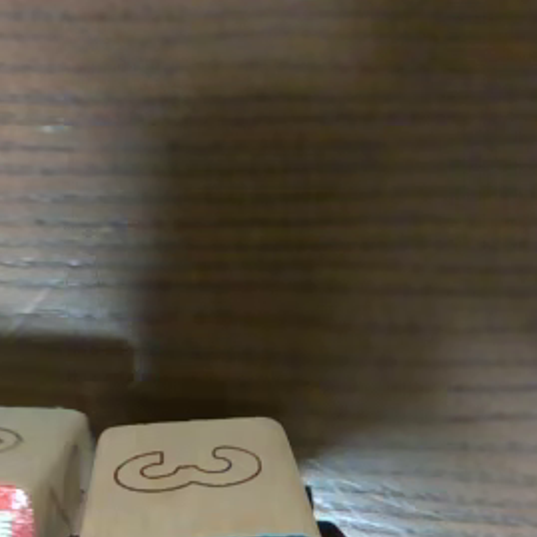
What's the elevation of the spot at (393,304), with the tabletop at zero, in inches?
0.0 in
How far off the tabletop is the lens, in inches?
4.2 in
